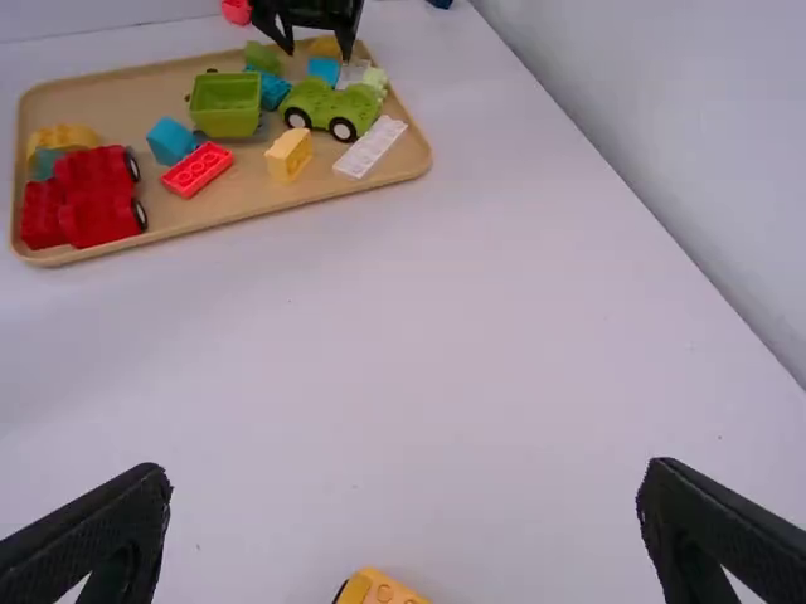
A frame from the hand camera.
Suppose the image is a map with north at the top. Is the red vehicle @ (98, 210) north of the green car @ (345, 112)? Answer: No.
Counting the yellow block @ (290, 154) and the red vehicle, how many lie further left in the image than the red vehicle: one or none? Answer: None.
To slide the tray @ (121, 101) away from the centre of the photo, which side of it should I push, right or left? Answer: Right.
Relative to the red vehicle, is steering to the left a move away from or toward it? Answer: Toward.
